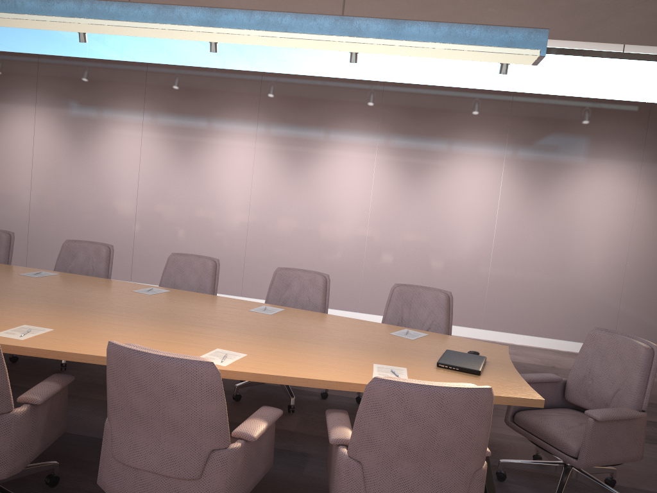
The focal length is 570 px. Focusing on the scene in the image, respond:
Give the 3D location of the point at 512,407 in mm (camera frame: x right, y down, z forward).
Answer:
(1108, 969, 3430)

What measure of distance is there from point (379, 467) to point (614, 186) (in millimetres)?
5814

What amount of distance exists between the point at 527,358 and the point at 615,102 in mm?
3168

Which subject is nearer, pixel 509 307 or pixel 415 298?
pixel 415 298

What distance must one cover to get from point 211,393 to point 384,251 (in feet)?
17.3

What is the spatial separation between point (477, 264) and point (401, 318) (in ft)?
9.74

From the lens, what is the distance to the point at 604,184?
22.2 feet

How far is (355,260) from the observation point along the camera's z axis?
7.25 metres

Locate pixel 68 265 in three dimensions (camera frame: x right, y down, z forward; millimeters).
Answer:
(-2242, 164, 4916)

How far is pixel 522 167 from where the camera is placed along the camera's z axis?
22.5 feet

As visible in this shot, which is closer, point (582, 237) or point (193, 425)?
point (193, 425)

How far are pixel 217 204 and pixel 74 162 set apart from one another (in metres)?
2.09

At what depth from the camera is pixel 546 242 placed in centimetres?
690

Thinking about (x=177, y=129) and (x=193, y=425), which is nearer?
(x=193, y=425)

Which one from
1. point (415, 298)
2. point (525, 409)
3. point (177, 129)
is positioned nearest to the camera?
point (525, 409)

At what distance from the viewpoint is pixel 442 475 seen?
2.13 metres

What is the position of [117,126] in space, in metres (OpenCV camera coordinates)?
(-2.81, -1.60, 7.57)

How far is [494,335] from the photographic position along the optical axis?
708cm

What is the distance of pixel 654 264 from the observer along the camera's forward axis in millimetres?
6738

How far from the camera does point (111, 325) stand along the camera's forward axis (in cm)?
311

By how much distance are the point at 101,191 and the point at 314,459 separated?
219 inches

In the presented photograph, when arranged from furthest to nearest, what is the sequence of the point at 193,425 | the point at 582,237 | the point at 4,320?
the point at 582,237
the point at 4,320
the point at 193,425

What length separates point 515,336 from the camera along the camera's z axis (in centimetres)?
704
